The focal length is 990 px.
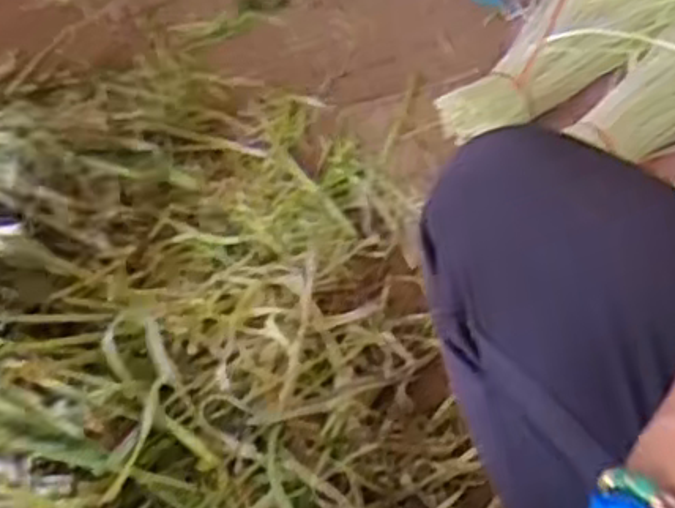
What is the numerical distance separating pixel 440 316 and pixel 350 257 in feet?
1.593

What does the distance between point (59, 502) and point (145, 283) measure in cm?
29.1

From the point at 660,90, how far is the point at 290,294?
0.442 metres

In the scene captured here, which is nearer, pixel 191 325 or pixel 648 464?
pixel 648 464

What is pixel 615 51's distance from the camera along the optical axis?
1.103 m

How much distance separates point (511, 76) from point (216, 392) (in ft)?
1.591

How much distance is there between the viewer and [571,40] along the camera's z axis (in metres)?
1.082

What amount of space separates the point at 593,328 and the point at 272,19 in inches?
35.94

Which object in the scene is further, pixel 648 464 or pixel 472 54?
pixel 472 54

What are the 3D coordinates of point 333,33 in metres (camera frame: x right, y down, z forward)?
(-0.004, -0.280, 1.265)

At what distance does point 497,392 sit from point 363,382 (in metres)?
0.365

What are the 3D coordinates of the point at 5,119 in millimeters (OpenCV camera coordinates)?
(-328, -135, 1031)

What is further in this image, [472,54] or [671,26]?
[472,54]

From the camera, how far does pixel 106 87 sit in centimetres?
120.3

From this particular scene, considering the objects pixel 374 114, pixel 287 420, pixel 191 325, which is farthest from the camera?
pixel 374 114

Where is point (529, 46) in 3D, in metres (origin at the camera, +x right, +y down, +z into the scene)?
(0.214, -0.232, 1.088)

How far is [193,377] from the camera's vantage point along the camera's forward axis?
849 mm

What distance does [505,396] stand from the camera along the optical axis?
505 millimetres

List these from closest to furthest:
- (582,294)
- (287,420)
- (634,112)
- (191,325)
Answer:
(582,294) < (287,420) < (191,325) < (634,112)

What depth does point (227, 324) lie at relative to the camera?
919 mm

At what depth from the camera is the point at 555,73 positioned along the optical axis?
1.087 meters

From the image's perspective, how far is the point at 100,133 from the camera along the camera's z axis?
1072mm

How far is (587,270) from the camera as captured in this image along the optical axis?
467 mm
